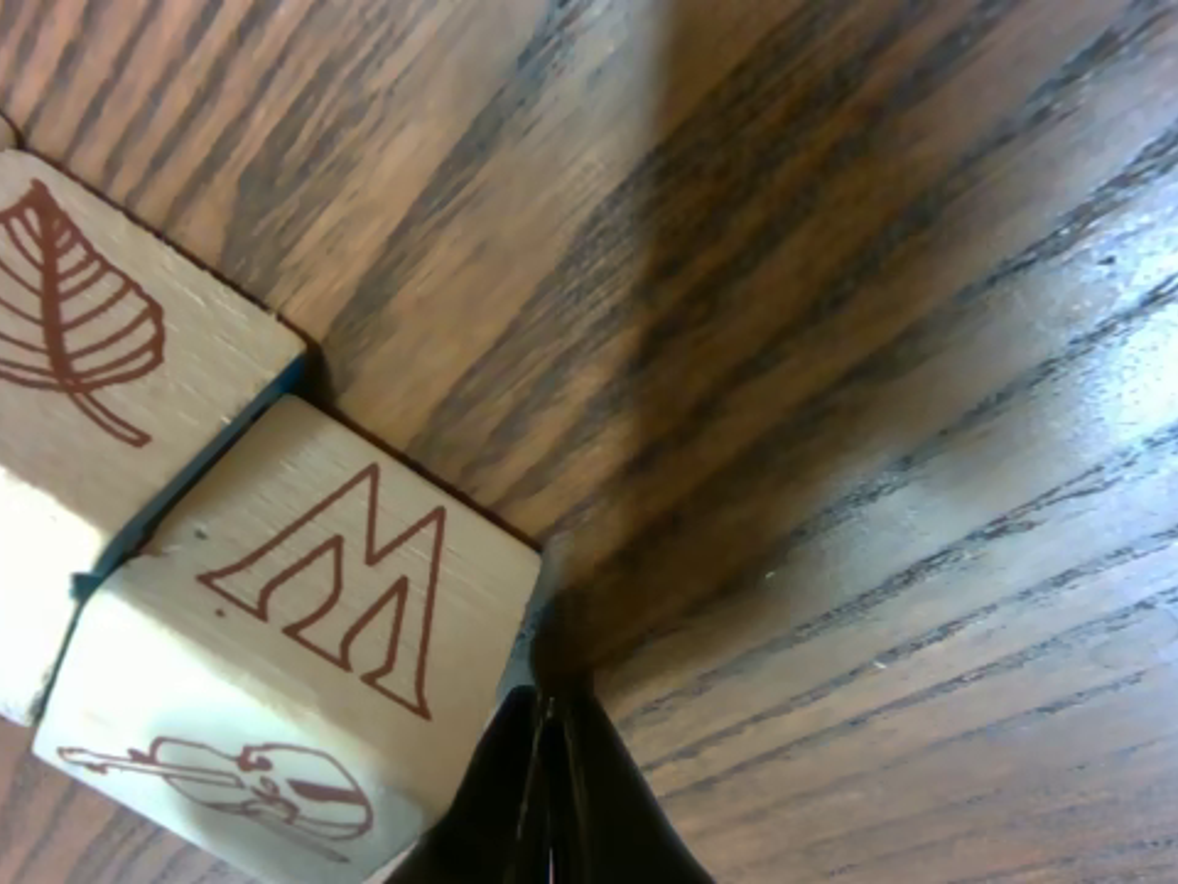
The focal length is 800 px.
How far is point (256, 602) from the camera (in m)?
0.063
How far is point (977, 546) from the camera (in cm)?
7.1
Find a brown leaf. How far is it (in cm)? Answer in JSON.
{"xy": [23, 303], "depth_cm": 6.1}
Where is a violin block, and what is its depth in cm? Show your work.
Location: (273, 703)
Opposite edges: (136, 560), (473, 746)
Size in the image = √((473 − 136)² + (746 − 560)²) = 385 px
True size ≈ 3.0 cm
Depth = focal length × true size / size in the image = 800 × 3.0 / 385 = 6.2 cm
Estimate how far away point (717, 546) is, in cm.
7.7
